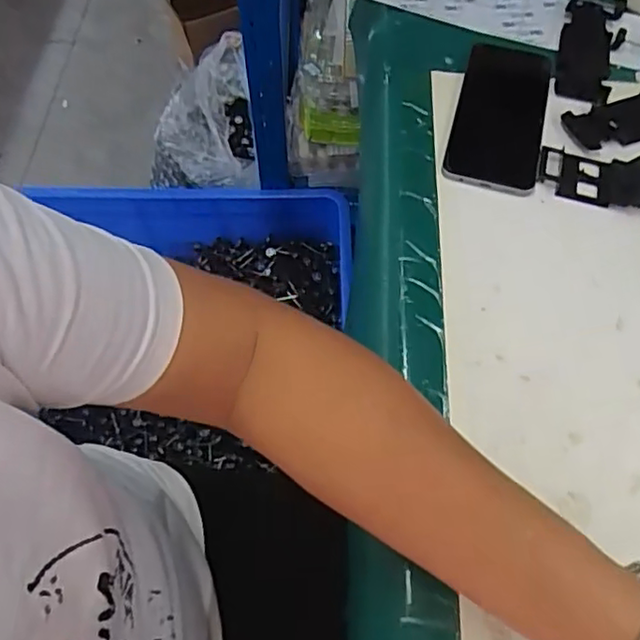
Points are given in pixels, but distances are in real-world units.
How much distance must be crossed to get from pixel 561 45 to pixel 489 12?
0.259 feet

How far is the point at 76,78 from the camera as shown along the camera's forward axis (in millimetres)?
1722

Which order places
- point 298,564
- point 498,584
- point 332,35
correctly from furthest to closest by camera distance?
point 332,35 > point 298,564 > point 498,584

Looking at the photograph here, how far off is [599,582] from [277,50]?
0.68m

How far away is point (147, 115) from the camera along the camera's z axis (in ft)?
4.85

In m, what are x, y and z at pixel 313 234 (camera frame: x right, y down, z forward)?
(-0.010, -0.159, 1.085)

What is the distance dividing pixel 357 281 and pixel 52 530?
521 millimetres

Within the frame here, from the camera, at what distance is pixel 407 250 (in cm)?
44.9

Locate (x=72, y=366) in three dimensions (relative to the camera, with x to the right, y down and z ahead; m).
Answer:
(-0.097, 0.017, 0.246)

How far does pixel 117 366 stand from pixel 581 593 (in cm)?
21.3

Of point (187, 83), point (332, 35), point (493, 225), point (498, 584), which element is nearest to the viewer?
point (498, 584)

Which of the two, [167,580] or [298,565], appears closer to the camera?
[167,580]

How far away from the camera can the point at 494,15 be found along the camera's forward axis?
55.6 centimetres

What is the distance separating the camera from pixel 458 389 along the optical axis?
0.40m

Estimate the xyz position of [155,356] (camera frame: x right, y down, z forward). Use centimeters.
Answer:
(-7.1, 1.4, 27.3)

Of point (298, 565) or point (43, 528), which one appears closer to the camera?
point (43, 528)

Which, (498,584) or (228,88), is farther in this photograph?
(228,88)

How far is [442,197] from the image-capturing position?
1.518 ft

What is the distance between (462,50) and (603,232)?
0.713 feet

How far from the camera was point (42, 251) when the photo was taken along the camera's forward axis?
0.23 meters

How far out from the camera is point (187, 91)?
1170 millimetres

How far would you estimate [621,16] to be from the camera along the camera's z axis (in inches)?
21.85

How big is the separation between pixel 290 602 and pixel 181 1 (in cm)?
125.6
